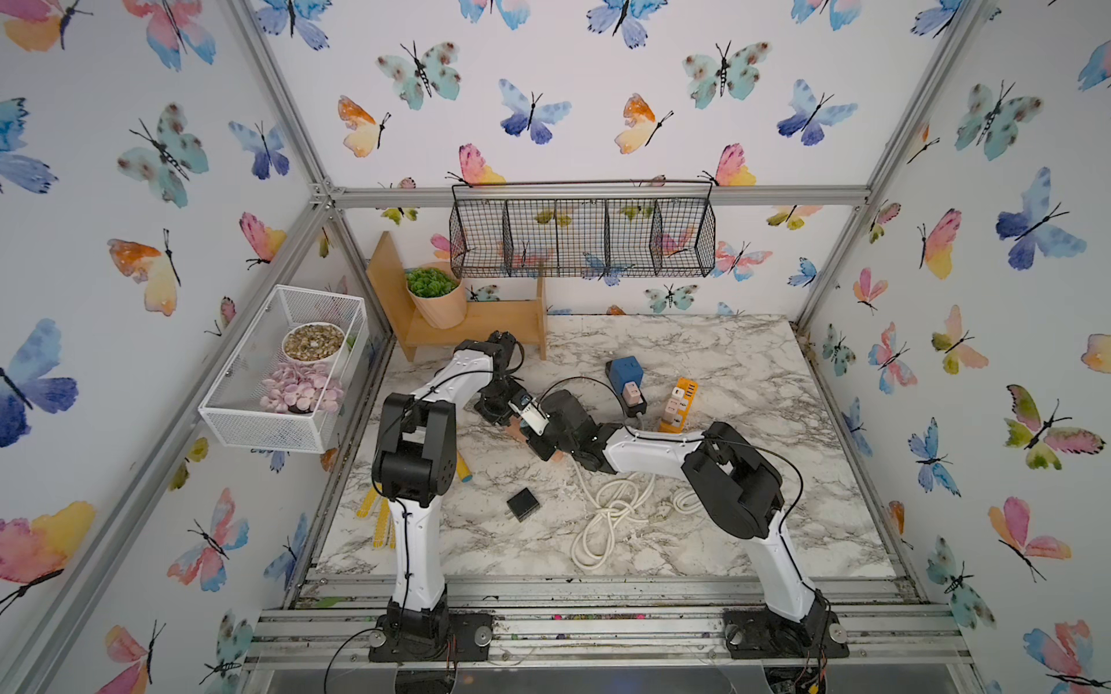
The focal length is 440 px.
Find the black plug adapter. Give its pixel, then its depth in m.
(522, 504), 0.880 m
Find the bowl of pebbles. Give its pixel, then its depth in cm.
(315, 342), 72.5 cm
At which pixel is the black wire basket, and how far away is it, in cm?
(668, 228), 100.1 cm
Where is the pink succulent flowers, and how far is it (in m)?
(291, 387), 0.631 m
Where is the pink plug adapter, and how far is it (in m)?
(632, 395), 0.994 m
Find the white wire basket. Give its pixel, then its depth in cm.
(298, 384), 63.2 cm
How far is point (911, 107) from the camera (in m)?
0.823
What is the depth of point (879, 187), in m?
0.923
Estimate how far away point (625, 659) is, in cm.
74.1
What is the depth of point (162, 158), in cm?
61.5
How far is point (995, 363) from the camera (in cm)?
69.8
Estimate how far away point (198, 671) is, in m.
0.659
